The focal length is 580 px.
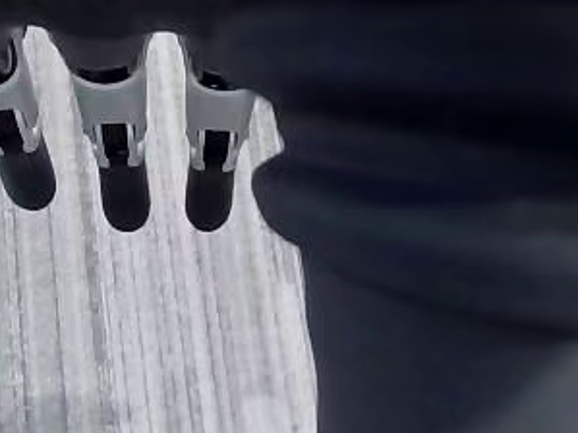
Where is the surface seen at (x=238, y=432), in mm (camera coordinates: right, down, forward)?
(-39, 170, 445)

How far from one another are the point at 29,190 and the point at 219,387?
1.014 feet

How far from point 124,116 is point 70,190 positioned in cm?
34.8

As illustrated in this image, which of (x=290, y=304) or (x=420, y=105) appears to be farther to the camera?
(x=290, y=304)

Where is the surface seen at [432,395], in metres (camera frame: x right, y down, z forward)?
(0.015, 0.019, 0.060)

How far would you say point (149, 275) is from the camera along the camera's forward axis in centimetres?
46.4

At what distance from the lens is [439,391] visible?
0.060 m

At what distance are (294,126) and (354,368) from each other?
0.027m

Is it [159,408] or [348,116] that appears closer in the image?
[348,116]

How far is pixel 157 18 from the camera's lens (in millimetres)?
72

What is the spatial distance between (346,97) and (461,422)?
0.034 m

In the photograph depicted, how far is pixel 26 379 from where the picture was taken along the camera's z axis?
40.2cm

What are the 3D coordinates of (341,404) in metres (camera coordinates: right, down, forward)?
(0.006, 0.022, 0.067)

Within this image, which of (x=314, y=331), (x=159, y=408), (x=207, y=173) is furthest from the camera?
(x=159, y=408)

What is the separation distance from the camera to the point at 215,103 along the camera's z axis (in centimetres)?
12.8

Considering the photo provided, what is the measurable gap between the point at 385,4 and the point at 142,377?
0.424 metres

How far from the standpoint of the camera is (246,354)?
470 millimetres

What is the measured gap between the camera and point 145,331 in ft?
1.465

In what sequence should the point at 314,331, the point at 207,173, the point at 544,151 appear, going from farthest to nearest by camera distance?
the point at 207,173 → the point at 314,331 → the point at 544,151

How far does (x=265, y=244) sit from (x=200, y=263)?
0.062 metres

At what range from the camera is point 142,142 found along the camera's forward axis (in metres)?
0.159

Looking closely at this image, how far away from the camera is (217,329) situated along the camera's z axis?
18.43 inches

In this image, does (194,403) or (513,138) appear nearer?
(513,138)
